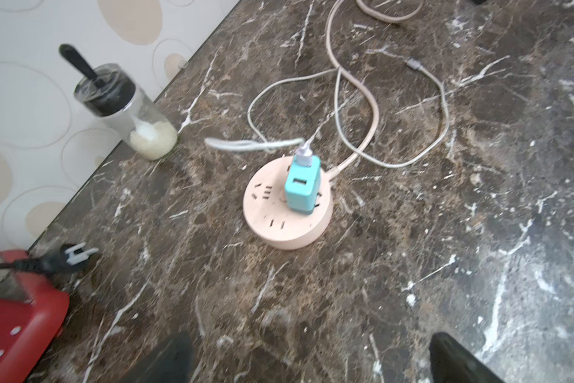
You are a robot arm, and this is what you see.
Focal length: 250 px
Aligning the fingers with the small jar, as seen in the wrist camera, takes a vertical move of 2 inches up.
